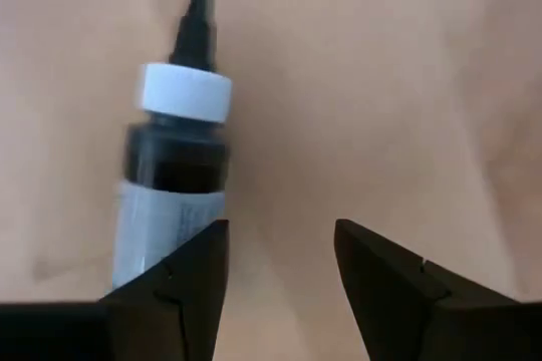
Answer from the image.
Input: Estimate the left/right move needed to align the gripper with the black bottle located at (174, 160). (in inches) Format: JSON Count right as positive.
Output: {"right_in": -1.3}
